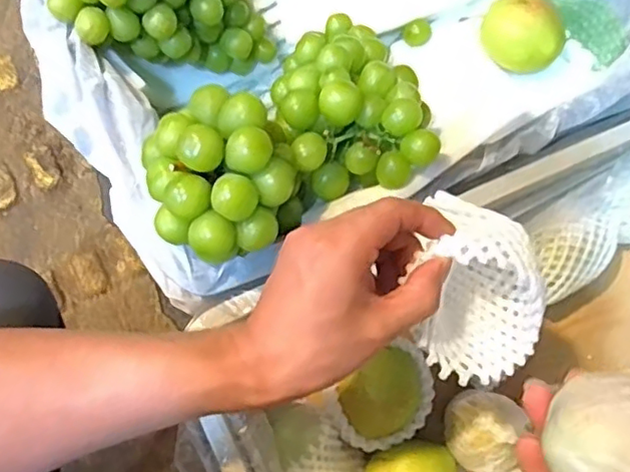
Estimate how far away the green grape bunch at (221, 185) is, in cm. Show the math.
Opposite edges: (214, 85), (214, 265)
Actual span ≈ 12.5 cm
Span in the image = 265 − 85 = 180 px
Focal length ≈ 600 px
Distance from the camera = focal length × actual span / span in the image = 600 × 12.5 / 180 = 41.7 cm
